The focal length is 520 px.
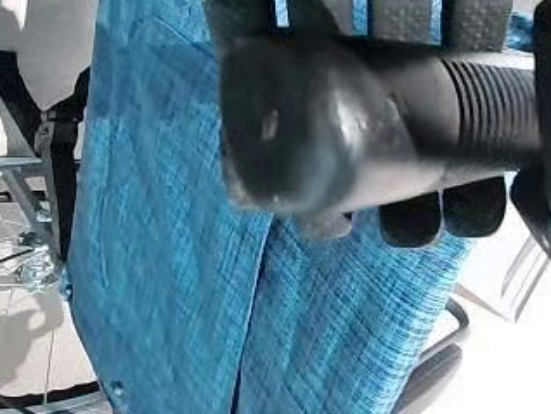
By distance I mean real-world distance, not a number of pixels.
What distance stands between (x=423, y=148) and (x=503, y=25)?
41mm

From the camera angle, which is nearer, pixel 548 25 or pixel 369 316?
pixel 548 25

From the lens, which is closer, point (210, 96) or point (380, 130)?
point (380, 130)

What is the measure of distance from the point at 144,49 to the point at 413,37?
292mm

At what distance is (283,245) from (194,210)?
85 millimetres

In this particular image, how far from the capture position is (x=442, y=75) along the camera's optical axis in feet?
0.33

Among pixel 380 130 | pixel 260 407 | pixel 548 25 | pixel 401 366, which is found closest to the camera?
pixel 548 25

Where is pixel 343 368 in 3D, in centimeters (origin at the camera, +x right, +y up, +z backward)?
(3.2, -7.3, -24.6)

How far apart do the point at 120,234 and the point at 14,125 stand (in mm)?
464

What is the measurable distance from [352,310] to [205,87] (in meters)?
0.16

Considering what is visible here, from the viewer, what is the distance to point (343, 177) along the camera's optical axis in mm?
88

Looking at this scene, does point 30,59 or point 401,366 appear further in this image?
point 30,59

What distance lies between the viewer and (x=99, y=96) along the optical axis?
0.44 m

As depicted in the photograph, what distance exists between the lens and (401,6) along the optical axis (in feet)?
0.35

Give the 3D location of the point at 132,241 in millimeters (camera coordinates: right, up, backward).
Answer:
(-102, -24, -419)

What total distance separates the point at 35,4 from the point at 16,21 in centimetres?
3.2

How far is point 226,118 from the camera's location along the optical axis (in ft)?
0.35

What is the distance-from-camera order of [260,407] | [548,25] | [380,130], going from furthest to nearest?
[260,407]
[380,130]
[548,25]

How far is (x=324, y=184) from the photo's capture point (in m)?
0.09

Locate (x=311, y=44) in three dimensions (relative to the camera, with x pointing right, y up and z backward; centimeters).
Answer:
(0.6, 2.9, -9.2)

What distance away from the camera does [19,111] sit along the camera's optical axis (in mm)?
742

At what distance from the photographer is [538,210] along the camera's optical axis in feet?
0.33

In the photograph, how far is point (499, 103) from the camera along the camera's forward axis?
0.10 m
